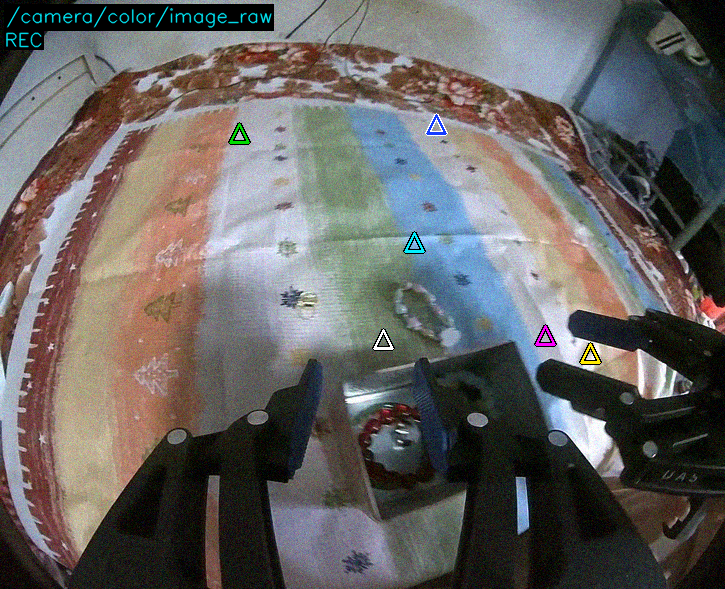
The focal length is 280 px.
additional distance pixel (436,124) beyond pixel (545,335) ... 11 inches.
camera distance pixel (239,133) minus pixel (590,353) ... 3 inches.
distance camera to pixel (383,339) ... 10 inches.
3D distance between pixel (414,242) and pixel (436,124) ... 17 inches.
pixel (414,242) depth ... 13 inches.
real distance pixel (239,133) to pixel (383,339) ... 16 inches.
